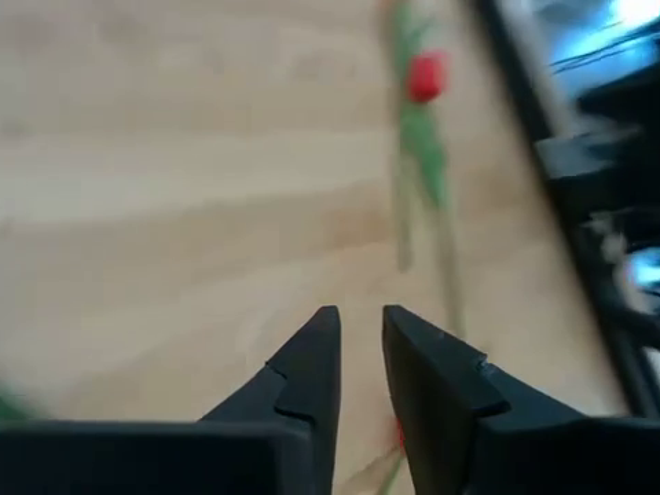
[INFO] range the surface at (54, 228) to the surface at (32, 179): 0.027 m.
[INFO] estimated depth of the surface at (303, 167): 0.323 m.
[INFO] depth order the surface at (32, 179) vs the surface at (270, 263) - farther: The surface at (270, 263).
